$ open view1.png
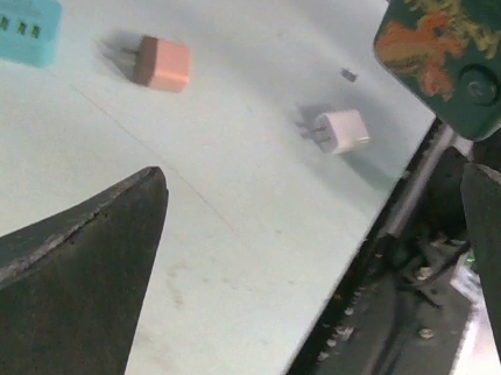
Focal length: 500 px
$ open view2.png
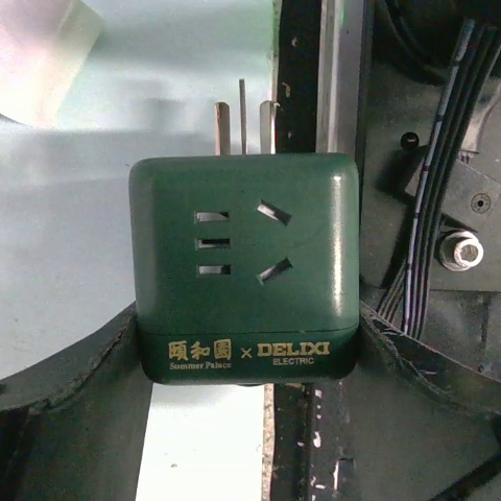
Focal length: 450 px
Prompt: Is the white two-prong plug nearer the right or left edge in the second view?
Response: left

